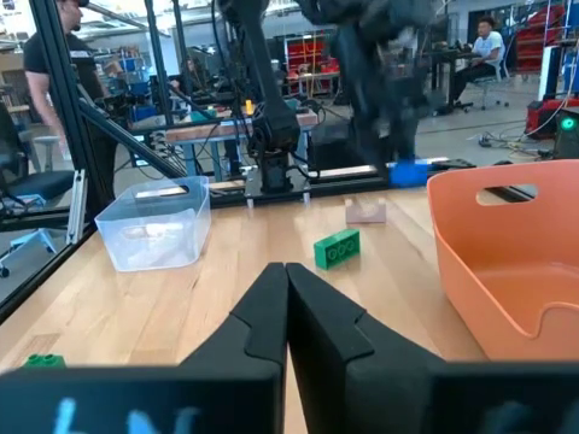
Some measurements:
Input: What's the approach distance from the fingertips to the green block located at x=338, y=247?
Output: 0.346 m ahead.
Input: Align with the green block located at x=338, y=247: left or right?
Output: Confirmed: right.
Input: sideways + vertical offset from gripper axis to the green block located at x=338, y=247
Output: Go 0.096 m to the right and 0.154 m down.
